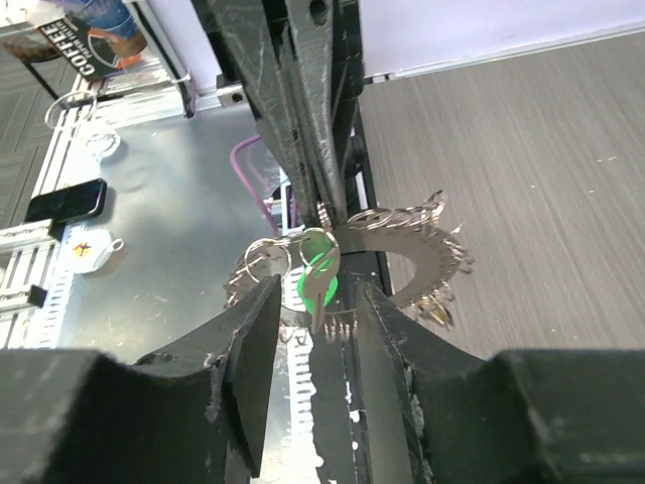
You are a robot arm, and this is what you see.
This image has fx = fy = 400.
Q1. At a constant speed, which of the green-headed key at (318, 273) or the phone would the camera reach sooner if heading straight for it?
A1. The green-headed key

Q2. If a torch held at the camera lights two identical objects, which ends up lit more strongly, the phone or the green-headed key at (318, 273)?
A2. The green-headed key

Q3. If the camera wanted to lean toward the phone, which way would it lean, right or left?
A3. Left

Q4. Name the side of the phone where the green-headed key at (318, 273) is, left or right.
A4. Right

